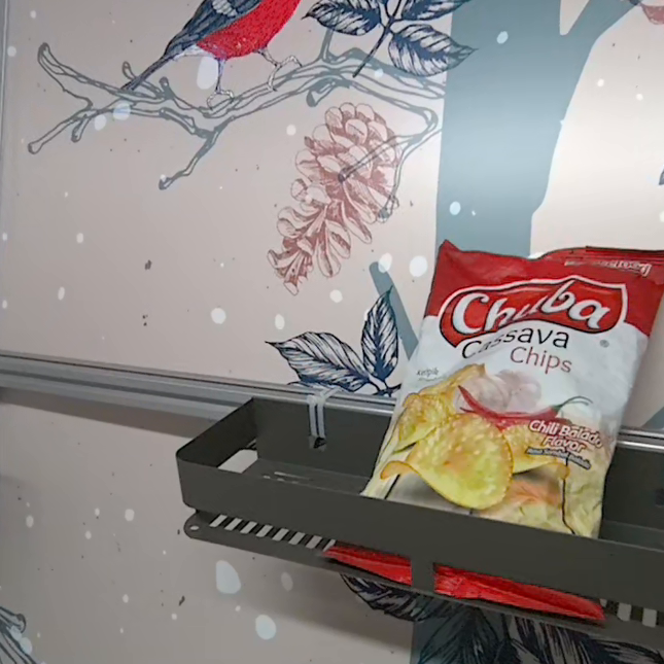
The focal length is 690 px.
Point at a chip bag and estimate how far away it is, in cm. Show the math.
Position in the image: (533, 336)
Edges: (418, 344), (625, 403)
Span in pixels = √((625 - 418)² + (403 - 344)²) = 215 px
Physical span ≈ 15.8 cm
Distance from the camera = focal length × physical span / span in pixels = 690 × 15.8 / 215 = 50.7 cm
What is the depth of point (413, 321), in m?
0.621
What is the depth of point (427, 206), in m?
0.610
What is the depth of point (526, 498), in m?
0.423
